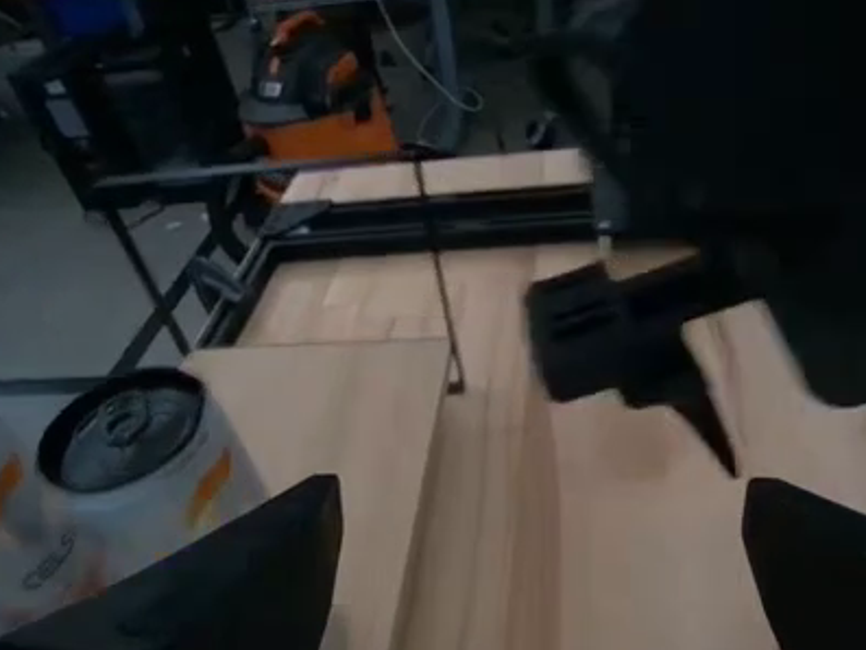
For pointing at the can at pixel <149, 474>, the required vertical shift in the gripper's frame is down.
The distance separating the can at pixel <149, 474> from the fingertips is 14.8cm.
